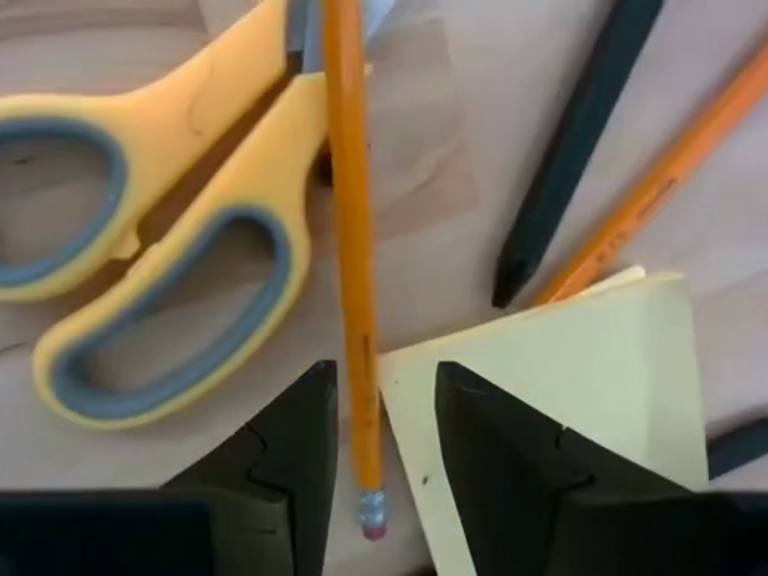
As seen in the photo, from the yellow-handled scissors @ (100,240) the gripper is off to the right.
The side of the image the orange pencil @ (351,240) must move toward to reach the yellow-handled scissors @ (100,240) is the left.
